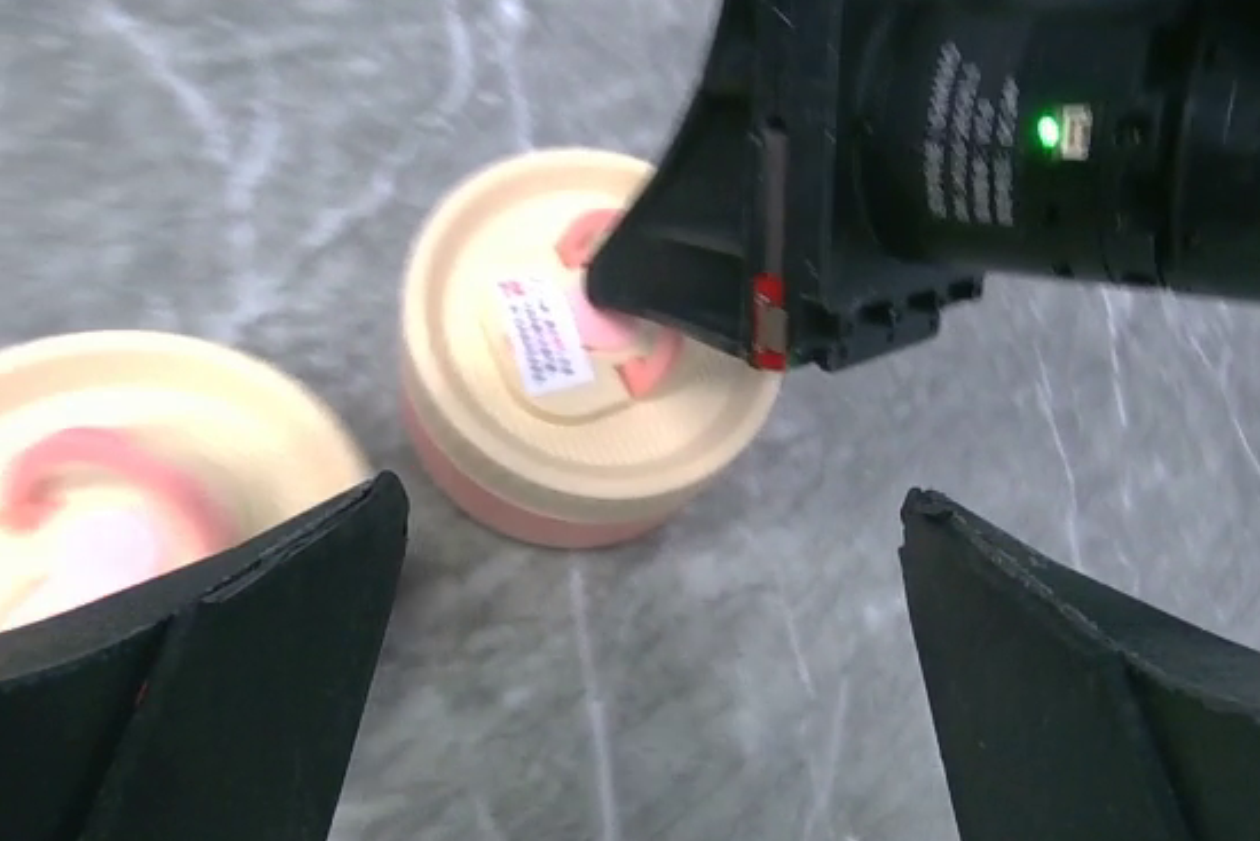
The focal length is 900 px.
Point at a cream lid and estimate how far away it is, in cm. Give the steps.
Position in the image: (580, 413)
Opposite edges: (466, 182), (669, 512)
Size in pixels = √((669 - 466)² + (512 - 182)²) = 387 px
Real size ≈ 11.3 cm
Distance from the camera = focal length · real size / size in pixels = 900 · 11.3 / 387 = 26.3 cm
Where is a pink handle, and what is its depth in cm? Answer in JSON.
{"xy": [35, 473], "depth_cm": 19.2}
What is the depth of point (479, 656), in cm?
27.7
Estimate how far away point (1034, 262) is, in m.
0.163
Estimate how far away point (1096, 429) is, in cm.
41.4
